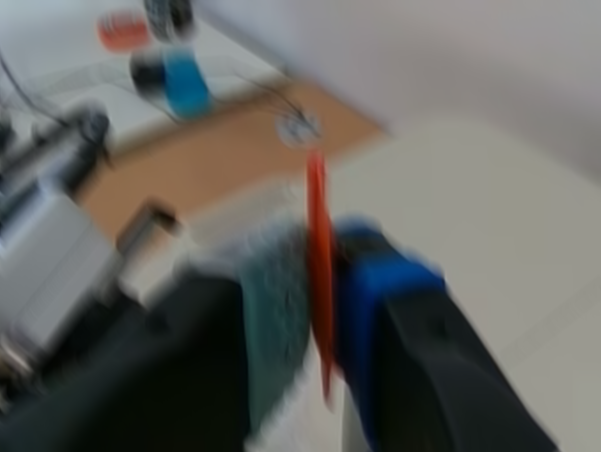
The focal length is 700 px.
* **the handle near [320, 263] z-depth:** 12.1cm
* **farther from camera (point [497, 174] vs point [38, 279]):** point [497, 174]
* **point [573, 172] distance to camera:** 64.4cm
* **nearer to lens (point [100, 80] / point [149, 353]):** point [149, 353]
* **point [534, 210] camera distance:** 61.0cm
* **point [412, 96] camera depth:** 101.6cm
